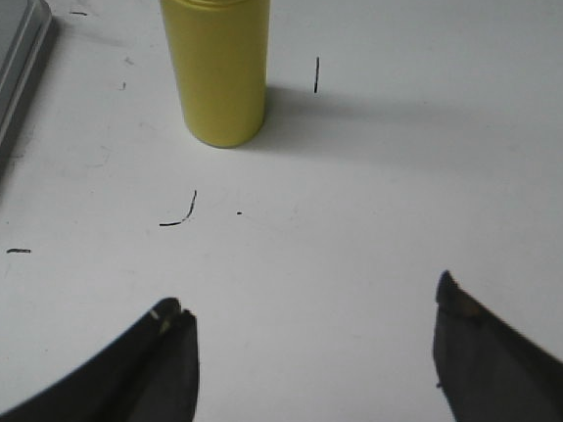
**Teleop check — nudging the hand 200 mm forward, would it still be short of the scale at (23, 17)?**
yes

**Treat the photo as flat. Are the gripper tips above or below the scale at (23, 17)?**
In the photo, the gripper tips are below the scale at (23, 17).

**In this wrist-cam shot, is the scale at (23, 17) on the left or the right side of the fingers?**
Pretty sure it's left.

